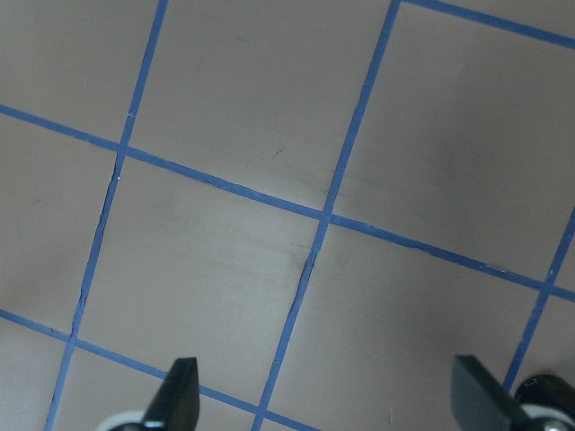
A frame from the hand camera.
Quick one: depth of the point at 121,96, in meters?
It's roughly 0.467 m from the lens.
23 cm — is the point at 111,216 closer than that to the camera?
No.
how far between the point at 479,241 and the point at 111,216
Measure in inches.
Around 16.0 in.
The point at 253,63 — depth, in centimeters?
The depth is 44.7 cm.
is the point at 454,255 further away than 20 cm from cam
Yes.
